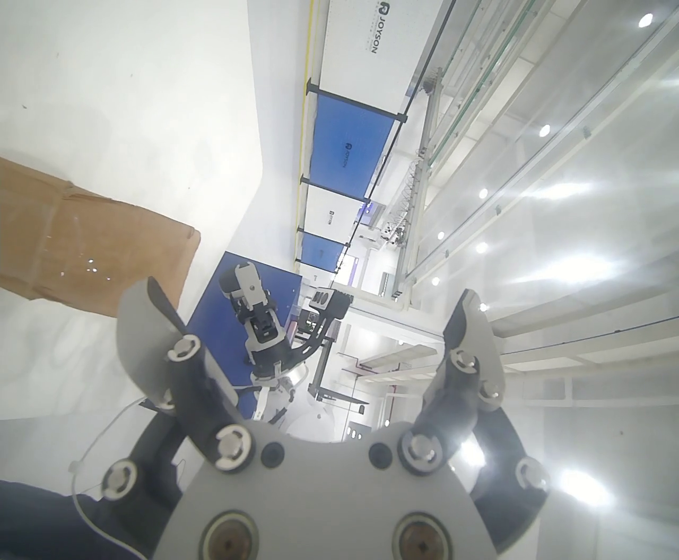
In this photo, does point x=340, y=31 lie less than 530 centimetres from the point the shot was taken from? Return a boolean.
true
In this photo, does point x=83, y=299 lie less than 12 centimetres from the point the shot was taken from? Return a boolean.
false
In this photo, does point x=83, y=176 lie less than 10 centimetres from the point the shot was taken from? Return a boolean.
false
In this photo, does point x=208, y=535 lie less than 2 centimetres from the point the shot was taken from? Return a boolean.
false
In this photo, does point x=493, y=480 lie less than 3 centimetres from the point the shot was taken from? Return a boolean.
false
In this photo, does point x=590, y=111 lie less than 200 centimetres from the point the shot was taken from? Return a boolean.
false
